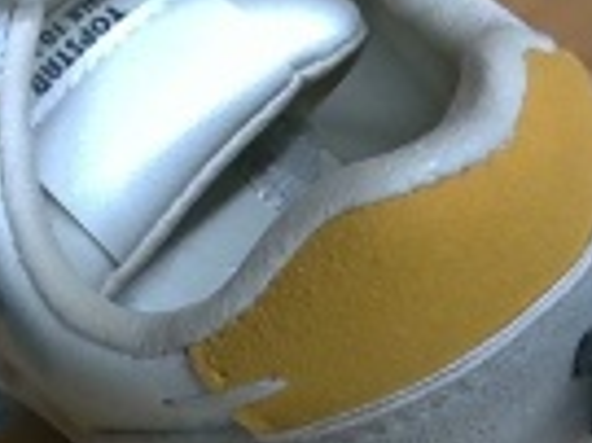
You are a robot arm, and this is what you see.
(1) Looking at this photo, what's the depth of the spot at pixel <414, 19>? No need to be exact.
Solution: 4 inches
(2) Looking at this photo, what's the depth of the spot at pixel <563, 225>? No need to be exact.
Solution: 4 inches
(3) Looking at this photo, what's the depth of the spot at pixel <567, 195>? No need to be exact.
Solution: 4 inches
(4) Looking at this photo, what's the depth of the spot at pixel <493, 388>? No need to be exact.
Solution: 4 inches
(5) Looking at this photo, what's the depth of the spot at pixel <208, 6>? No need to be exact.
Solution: 5 inches
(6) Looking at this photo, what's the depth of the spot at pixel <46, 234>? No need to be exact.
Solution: 4 inches
